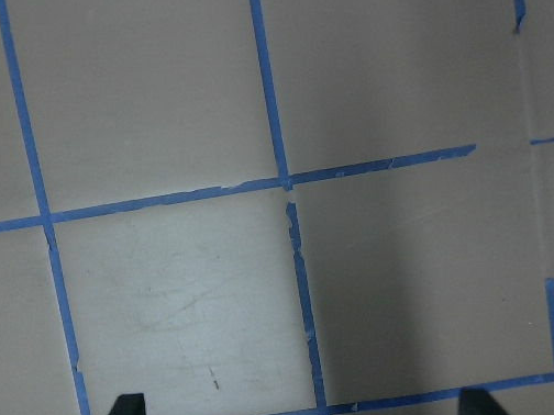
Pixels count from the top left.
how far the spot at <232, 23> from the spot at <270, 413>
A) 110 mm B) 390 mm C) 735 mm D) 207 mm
B

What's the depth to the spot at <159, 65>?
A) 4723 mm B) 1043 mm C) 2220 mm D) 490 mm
D

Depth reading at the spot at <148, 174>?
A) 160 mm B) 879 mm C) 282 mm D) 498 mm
D

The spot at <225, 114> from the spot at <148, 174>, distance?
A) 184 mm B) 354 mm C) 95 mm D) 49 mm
C

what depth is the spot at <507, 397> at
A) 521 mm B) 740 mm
A

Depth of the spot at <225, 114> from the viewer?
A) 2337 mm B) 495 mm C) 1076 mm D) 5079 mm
B

